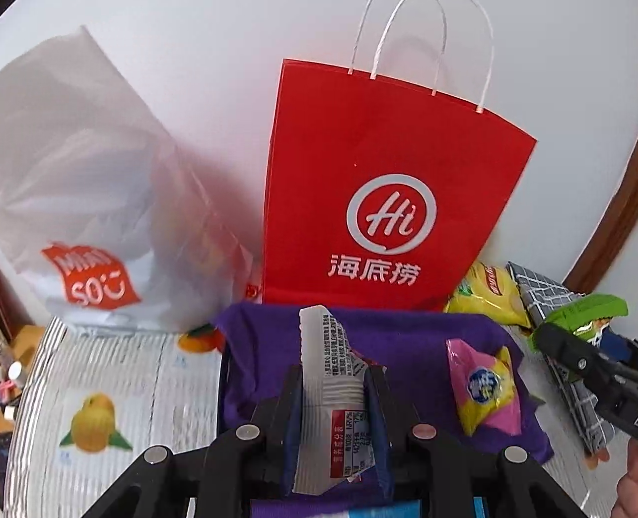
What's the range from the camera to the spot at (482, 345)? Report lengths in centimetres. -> roughly 34.4 centimetres
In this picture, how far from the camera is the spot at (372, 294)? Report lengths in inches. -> roughly 13.0 inches
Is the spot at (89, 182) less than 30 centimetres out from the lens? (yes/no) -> yes
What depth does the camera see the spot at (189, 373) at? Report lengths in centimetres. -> roughly 27.4 centimetres
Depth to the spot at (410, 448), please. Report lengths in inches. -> roughly 2.7 inches
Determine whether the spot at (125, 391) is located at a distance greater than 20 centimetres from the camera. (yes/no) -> yes
